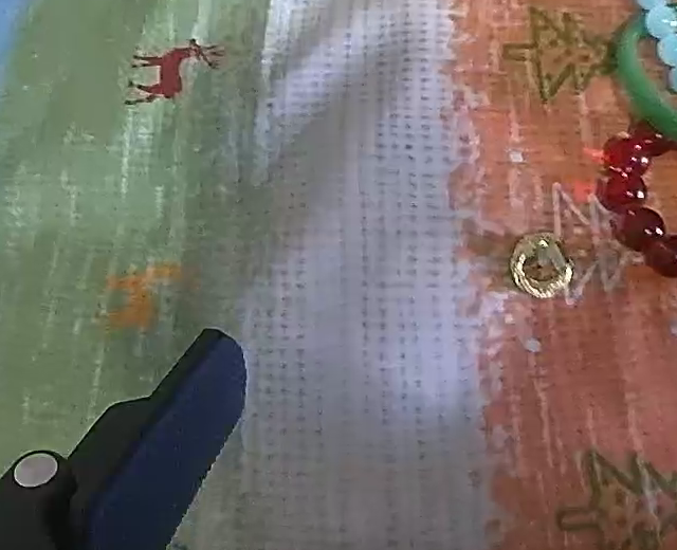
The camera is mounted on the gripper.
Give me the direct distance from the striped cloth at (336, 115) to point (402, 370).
Straight line: 0.084 m.
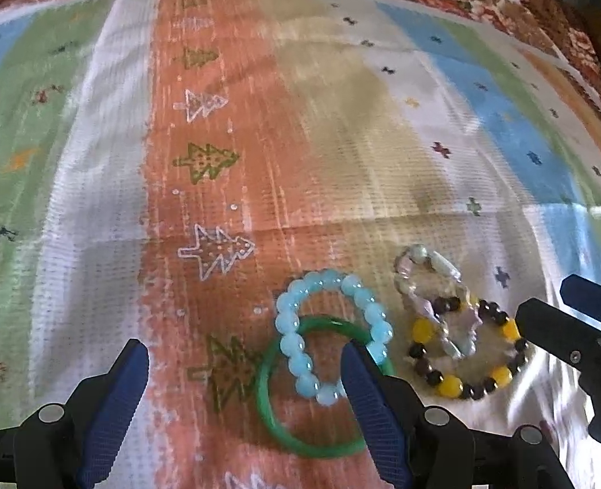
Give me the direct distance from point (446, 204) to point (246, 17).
Straight line: 0.294 m.
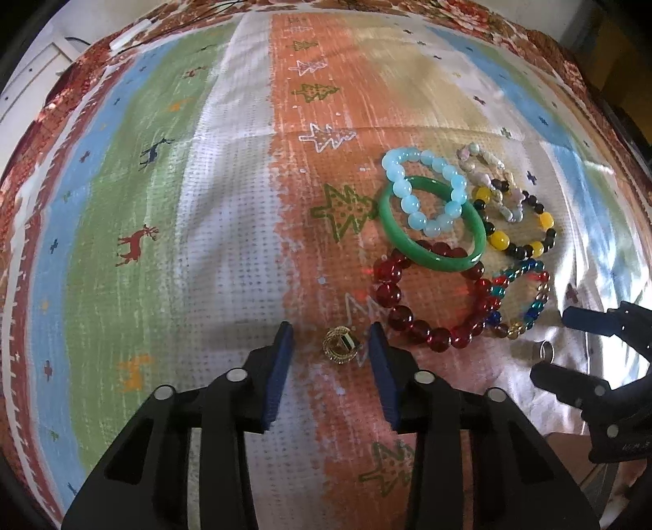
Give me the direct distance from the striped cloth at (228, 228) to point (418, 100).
Straight line: 0.207 m.
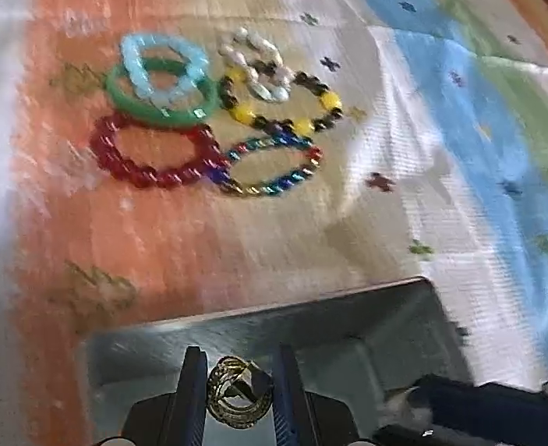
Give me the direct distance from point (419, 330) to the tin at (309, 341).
Straight line: 0.051 m.
